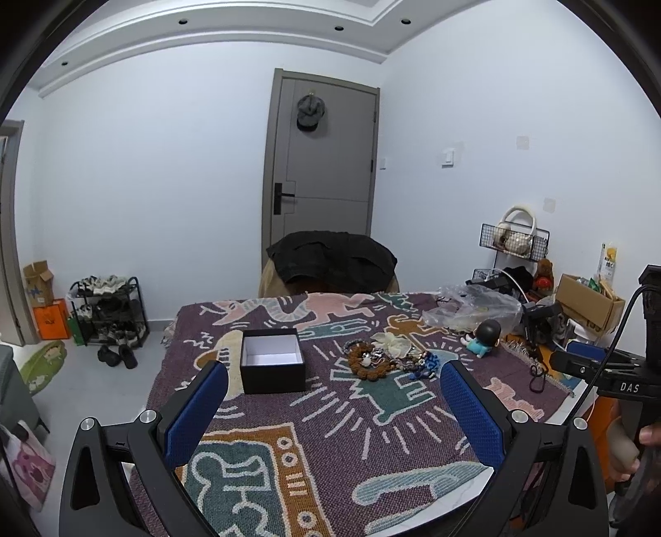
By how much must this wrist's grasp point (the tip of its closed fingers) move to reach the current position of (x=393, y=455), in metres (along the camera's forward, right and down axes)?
(0.149, 0.082, 0.189)

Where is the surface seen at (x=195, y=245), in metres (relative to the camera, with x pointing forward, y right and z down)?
(1.645, -1.000, -0.304)

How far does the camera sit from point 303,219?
1.86 m

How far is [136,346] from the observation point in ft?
4.83

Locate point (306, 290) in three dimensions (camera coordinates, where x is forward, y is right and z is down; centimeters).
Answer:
(91.9, -9.4, 1.0)

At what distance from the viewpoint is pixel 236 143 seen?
4.903 feet

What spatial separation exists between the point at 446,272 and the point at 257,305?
1.05m

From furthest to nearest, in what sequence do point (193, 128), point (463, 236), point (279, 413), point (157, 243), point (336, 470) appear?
point (157, 243), point (193, 128), point (463, 236), point (279, 413), point (336, 470)

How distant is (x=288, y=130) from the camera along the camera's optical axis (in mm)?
1574

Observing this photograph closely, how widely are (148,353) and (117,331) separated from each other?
307 mm

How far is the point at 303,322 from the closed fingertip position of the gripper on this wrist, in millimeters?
499

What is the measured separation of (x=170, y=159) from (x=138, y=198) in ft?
1.19

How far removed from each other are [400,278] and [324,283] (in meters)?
0.93

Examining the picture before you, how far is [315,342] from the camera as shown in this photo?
544 mm

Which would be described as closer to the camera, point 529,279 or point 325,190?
point 529,279

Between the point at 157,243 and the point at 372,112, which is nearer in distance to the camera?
the point at 157,243

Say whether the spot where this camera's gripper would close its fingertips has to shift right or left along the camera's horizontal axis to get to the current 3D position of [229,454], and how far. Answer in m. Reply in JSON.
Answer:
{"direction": "left", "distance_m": 0.133}

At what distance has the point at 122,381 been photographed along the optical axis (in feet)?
3.69

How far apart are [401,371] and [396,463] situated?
0.21 m

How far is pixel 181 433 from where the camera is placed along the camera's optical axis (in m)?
0.06

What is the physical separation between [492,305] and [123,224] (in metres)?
2.18

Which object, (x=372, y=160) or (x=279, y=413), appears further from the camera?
(x=372, y=160)

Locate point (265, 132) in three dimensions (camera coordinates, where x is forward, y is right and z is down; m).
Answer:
(1.532, -0.483, -1.104)

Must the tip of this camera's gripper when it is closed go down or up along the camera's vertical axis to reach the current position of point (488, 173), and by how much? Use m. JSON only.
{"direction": "up", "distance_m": 0.563}

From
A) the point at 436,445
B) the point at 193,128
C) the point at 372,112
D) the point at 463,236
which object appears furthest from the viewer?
the point at 372,112

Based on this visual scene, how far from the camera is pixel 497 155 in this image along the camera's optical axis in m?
0.86

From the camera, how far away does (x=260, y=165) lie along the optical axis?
1616 mm
